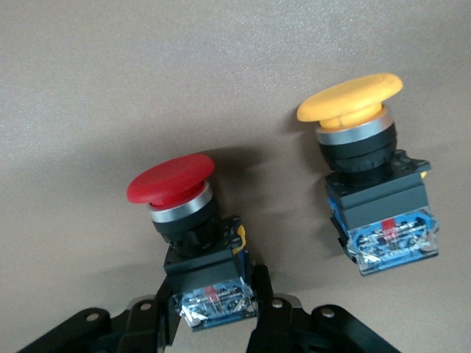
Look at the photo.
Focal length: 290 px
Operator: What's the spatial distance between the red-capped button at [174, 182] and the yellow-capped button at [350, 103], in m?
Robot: The 3D distance between the red-capped button at [174, 182] and the yellow-capped button at [350, 103] comes to 0.071m.
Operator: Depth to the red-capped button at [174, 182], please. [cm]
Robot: Relative to the camera, the red-capped button at [174, 182] sits at a depth of 11.3cm.
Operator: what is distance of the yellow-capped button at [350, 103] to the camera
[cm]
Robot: The yellow-capped button at [350, 103] has a depth from the camera of 9.8cm.
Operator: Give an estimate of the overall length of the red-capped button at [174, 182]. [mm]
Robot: The longest measurement of the red-capped button at [174, 182] is around 37mm.
